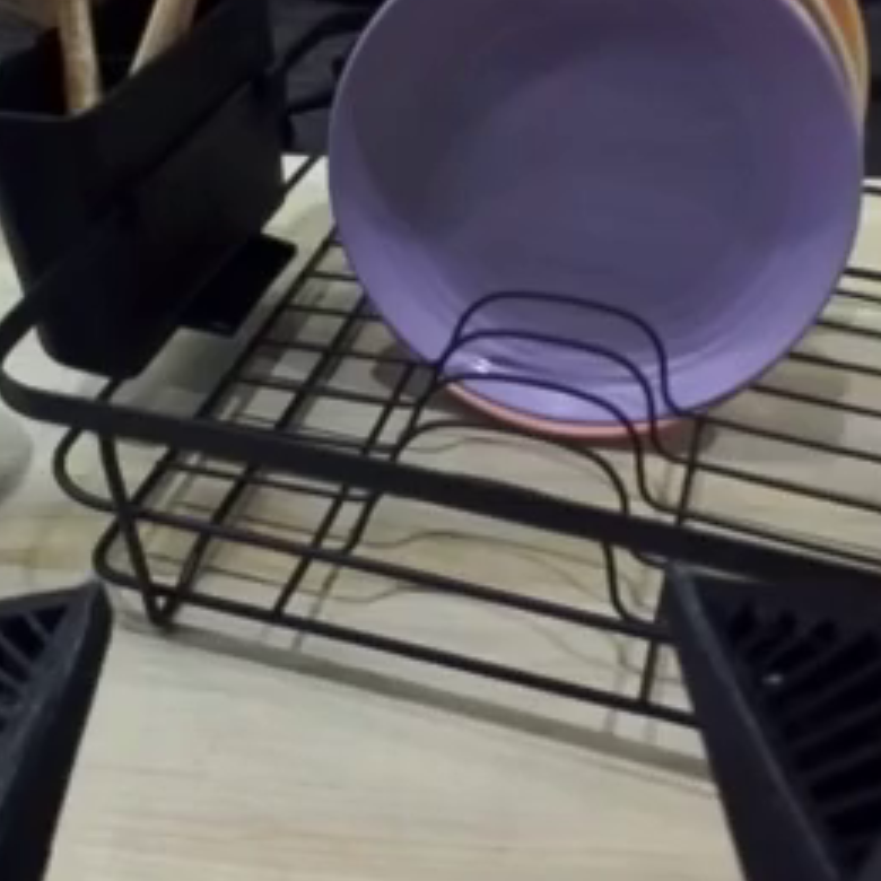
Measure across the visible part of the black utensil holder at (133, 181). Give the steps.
Physical size ≈ 13.2 cm
Edges: (99, 6), (206, 327)
Apparent size = √((206 − 99)² + (327 − 6)²) = 338 px
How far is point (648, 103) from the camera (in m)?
0.406
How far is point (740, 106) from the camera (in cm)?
39.4
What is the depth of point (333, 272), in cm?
54.7
